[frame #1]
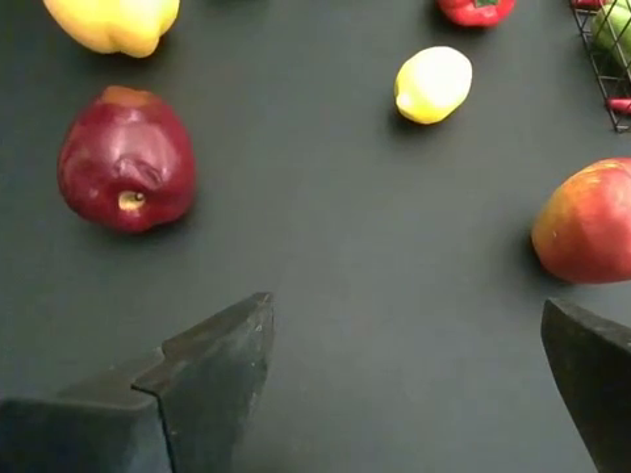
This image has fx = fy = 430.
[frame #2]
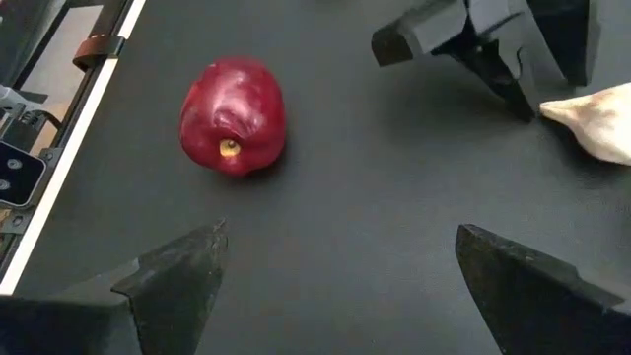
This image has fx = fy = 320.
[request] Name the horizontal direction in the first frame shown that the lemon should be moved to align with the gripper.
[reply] left
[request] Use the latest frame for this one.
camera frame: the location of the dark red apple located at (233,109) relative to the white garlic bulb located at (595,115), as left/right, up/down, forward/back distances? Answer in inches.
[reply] left: 8.4 in; up: 0.1 in; forward: 0.2 in
